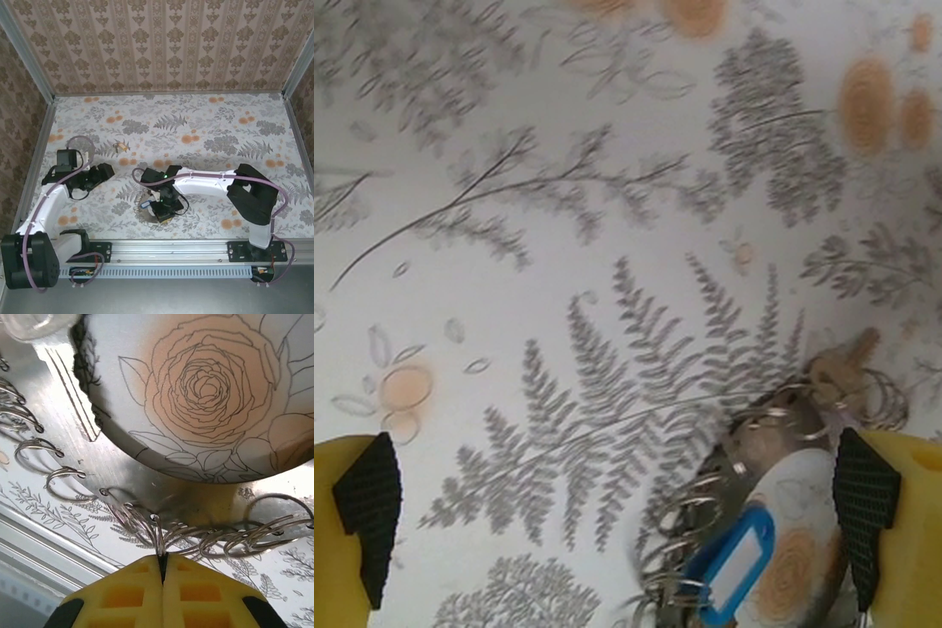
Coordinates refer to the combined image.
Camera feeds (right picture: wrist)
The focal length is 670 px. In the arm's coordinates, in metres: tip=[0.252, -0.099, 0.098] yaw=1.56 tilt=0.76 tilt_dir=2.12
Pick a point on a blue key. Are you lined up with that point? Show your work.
Blue key: pixel (731, 560)
Spot straight below the gripper: (394, 343)
Gap right in the image ≈ 0.120 m
Gap up in the image ≈ -0.103 m
Image right, in the arm's axes = (cos(yaw), sin(yaw)) = (cos(1.56), sin(1.56)) = (0.011, 1.000)
Image up, in the arm's axes = (-sin(yaw), cos(yaw)) = (-1.000, 0.011)
Move = gap right × image right + gap up × image up = 0.120 × (0.011, 1.000) + (-0.103) × (-1.000, 0.011) = (0.104, 0.119) m
Goal = tip + move = (0.252, -0.099) + (0.104, 0.119) = (0.356, 0.020) m
Distance to move = √(0.104² + 0.119²) = 0.158 m
Lined up (within 0.02 m)? 0.158 ≥ 0.02, so no
